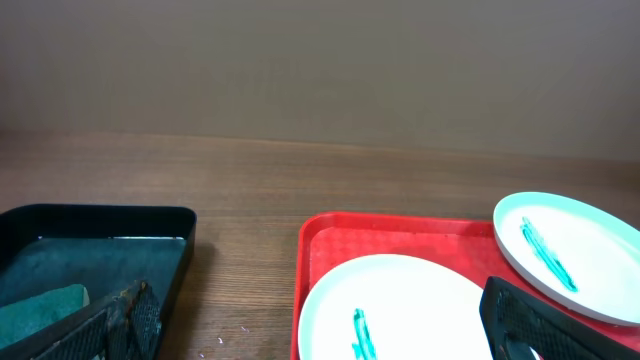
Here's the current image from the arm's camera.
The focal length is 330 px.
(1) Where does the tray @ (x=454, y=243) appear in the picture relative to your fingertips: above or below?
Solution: Above.
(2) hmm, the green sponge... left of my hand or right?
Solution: Left.
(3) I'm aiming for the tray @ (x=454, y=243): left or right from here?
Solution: Right.
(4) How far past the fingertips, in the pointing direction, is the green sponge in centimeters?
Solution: 9.3 centimetres.
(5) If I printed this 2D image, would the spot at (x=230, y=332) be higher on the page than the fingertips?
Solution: No.
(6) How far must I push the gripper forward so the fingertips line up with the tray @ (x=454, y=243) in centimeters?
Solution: 24.5 centimetres.
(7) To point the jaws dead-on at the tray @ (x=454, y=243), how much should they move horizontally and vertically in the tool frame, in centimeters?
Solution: 16.0 centimetres right; 16.5 centimetres down.
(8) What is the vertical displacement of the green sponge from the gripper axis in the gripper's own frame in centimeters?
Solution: 11.4 centimetres down.
